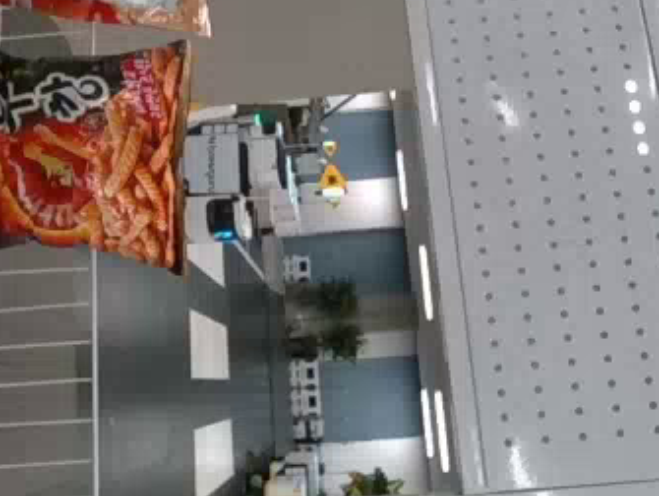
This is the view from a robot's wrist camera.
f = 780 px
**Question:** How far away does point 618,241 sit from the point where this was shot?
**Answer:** 55.7 centimeters

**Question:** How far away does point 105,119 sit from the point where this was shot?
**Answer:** 49.9 centimeters

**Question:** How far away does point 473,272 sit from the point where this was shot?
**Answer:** 55.1 centimeters

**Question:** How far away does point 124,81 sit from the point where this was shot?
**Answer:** 51.4 centimeters

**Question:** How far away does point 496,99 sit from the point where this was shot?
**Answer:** 57.5 centimeters

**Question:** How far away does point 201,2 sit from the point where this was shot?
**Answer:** 60.2 centimeters

